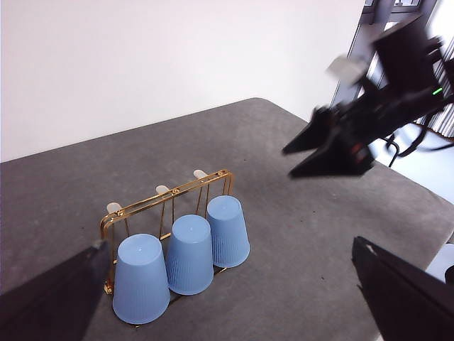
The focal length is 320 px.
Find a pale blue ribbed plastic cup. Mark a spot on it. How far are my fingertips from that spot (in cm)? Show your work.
Where the fingertips would meet: at (234, 248), depth ≈ 12.3 cm
Pale blue ribbed plastic cup: at (140, 290), depth ≈ 43.4 cm
Forward = object depth - fingertip depth = 43.4 - 12.3 = 31.1 cm
Right of the fingertips ≈ -12.4 cm
Down from the fingertips ≈ 13.2 cm
Straight-line distance = √(forward² + right² + down²) = √(31.1² + (-12.4)² + 13.2²) = 36.0 cm
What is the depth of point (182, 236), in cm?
46.4
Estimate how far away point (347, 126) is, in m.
0.409
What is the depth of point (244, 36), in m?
1.073
